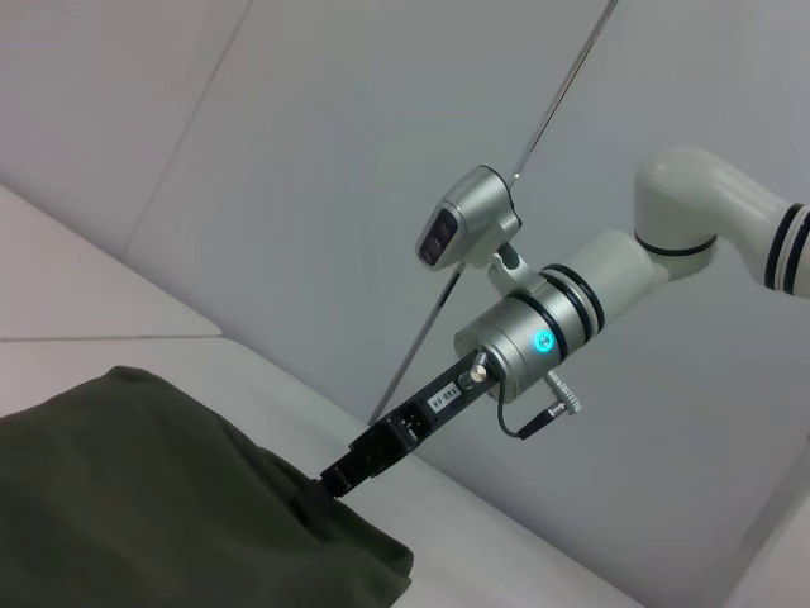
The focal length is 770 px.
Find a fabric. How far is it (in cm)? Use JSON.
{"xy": [139, 500], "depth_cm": 44.1}
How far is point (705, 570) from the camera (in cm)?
77.5
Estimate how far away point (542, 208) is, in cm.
83.3
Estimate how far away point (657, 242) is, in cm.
54.2
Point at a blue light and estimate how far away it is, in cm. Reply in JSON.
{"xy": [544, 341], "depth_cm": 52.3}
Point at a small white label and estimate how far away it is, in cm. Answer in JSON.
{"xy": [448, 393], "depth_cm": 50.3}
